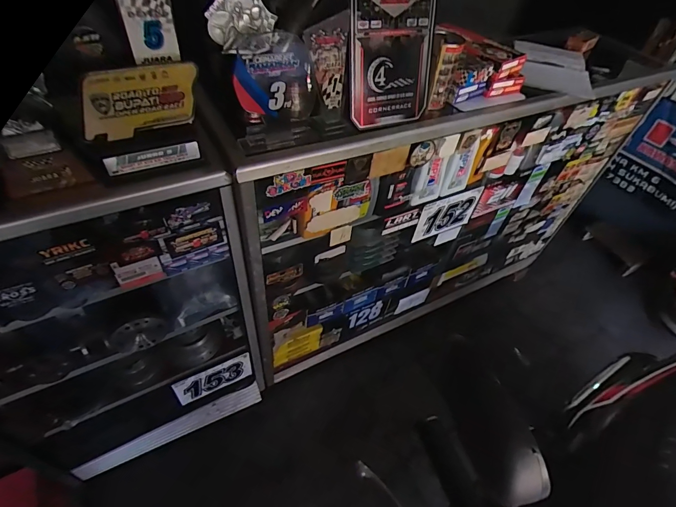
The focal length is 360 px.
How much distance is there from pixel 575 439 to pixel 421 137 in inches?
32.29

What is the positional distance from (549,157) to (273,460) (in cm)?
138.2

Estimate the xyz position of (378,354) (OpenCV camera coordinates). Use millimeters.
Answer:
(159, 399, 1440)

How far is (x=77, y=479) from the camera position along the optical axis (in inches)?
42.88

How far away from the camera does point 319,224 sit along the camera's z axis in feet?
2.79

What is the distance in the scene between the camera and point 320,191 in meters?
0.77

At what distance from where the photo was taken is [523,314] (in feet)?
5.64

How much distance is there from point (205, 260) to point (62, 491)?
848 mm

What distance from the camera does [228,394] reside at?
1.27m

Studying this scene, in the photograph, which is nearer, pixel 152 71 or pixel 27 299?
pixel 152 71

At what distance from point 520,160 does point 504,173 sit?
5.9cm

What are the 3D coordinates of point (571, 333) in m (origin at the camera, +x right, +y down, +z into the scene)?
(1.065, 0.365, 1.662)

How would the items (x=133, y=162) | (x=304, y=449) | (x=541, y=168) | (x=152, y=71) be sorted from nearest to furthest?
(x=152, y=71)
(x=133, y=162)
(x=541, y=168)
(x=304, y=449)

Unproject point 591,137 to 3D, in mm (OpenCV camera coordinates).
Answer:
(833, -382, 1198)

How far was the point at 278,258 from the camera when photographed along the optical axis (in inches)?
34.93

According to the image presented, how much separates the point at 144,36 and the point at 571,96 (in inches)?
41.14

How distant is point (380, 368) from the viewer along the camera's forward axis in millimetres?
1417

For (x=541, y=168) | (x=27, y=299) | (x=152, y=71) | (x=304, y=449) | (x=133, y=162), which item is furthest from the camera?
(x=304, y=449)

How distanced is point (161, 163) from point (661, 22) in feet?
6.46

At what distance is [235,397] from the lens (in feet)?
4.27

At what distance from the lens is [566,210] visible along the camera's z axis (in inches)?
61.81

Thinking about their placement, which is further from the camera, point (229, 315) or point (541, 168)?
point (541, 168)

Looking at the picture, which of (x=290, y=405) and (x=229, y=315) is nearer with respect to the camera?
(x=229, y=315)
